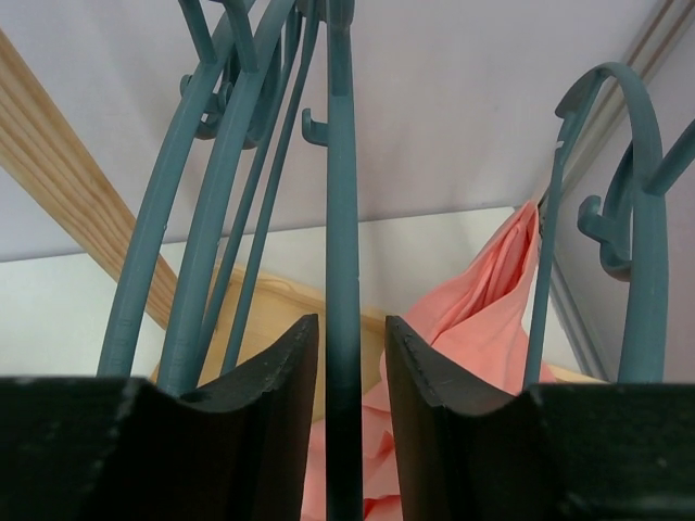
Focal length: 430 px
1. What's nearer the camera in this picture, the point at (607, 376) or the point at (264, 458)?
The point at (264, 458)
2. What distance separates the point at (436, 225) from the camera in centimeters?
74.7 cm
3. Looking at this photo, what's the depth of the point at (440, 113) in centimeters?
57.3 cm
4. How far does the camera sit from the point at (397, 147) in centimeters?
61.5 cm
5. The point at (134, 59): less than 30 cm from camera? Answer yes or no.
No
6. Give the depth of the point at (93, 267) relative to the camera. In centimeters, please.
68.7 cm
